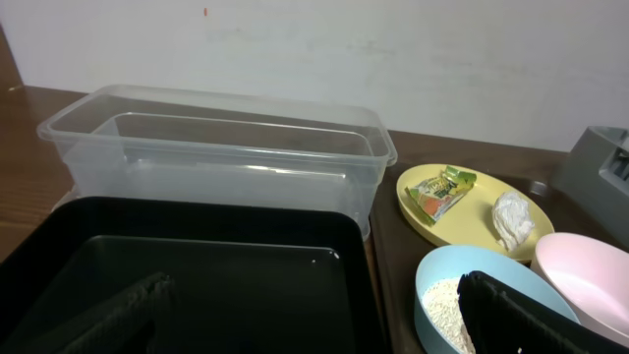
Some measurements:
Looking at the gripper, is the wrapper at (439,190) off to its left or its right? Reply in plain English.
right
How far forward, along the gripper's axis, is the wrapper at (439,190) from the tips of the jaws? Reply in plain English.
Looks like 30.0 cm.
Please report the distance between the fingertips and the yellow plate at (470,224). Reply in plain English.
34.4 cm, roughly.
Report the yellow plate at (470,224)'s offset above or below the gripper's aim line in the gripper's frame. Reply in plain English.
Move the gripper 14.7 cm down.
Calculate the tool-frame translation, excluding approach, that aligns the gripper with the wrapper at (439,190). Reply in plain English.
Move 16.2 cm right and 12.8 cm down.
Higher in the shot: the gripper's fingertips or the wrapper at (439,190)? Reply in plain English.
The wrapper at (439,190) is higher in the shot.
